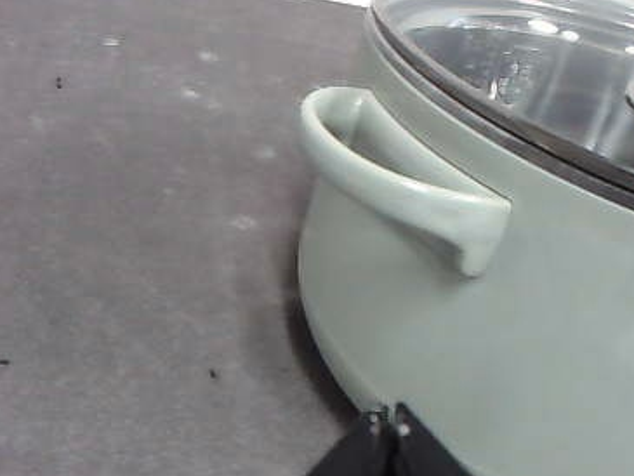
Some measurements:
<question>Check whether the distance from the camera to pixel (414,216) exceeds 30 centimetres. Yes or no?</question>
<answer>No.</answer>
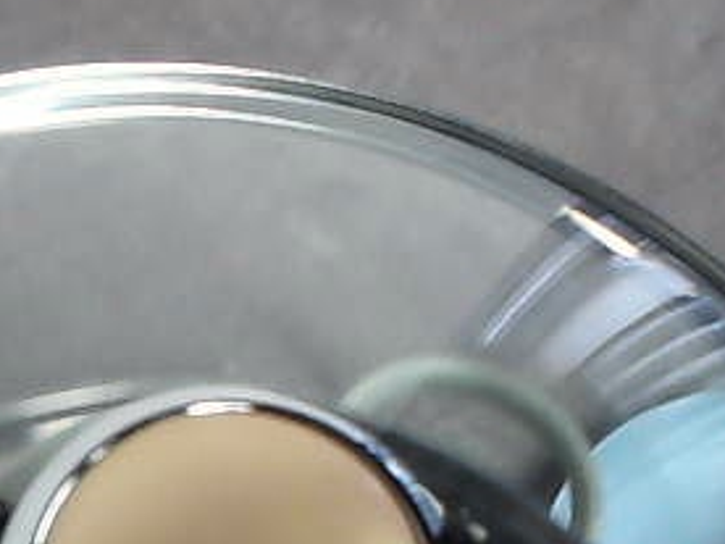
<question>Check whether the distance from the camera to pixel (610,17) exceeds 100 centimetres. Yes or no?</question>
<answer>No.</answer>
